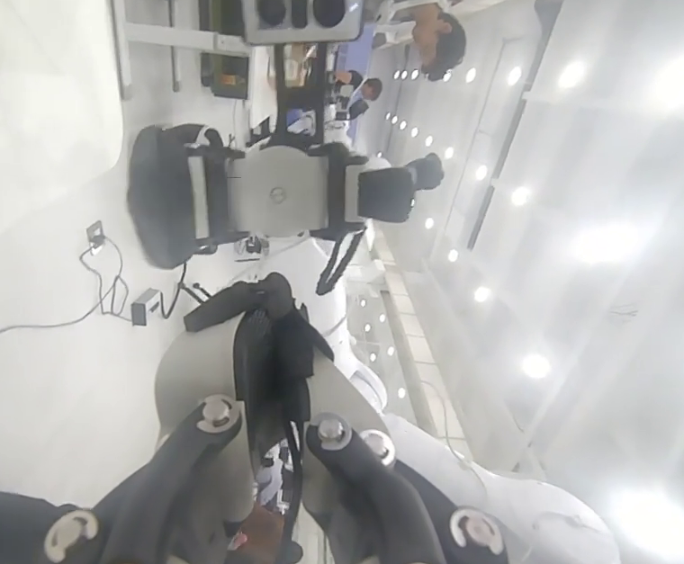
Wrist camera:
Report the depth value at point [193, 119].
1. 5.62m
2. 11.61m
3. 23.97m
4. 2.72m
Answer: 4.
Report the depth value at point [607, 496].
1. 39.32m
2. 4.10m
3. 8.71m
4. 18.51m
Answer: 2.
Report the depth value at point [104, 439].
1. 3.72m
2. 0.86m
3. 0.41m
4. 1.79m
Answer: 4.
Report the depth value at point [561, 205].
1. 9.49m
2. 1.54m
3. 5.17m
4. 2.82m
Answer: 3.
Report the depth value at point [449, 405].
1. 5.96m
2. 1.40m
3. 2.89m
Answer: 1.
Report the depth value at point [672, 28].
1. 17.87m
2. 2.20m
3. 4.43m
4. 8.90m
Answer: 3.
